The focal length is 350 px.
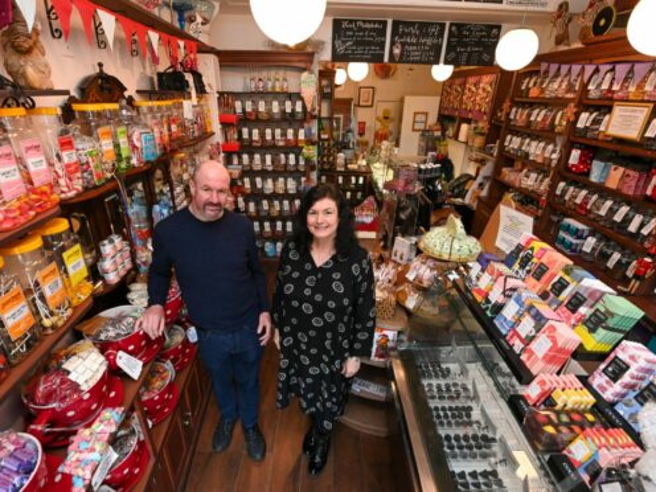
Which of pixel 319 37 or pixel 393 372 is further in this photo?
pixel 319 37

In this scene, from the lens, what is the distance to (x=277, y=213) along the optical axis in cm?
447

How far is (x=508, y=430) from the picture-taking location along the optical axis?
1448 mm

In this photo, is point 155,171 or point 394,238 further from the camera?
point 394,238

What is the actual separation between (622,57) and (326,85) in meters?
3.58

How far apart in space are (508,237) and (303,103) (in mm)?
2675

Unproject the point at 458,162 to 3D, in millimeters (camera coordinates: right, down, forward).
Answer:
(2521, -1636, 6902)

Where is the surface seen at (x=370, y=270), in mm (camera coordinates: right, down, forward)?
(213, 123, 1766)

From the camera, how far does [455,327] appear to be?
191 centimetres

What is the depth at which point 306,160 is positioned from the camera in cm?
419

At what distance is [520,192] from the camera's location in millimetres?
4570

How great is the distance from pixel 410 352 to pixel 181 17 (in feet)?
10.3

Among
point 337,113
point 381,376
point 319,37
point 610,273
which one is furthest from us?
point 337,113

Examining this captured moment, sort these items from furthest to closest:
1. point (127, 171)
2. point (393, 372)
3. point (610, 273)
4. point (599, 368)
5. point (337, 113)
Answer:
1. point (337, 113)
2. point (610, 273)
3. point (393, 372)
4. point (127, 171)
5. point (599, 368)

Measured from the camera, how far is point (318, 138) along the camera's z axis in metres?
4.24

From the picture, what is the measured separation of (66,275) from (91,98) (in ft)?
3.29

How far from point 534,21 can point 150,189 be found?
14.4 feet

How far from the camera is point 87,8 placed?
1.37 meters

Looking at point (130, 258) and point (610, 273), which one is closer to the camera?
point (130, 258)

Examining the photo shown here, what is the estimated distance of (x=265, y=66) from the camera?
154 inches

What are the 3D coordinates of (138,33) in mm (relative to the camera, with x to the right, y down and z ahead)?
(-1025, -1144, 1841)

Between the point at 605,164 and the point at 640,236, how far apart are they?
2.44 ft

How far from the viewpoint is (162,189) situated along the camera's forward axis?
2.44 meters
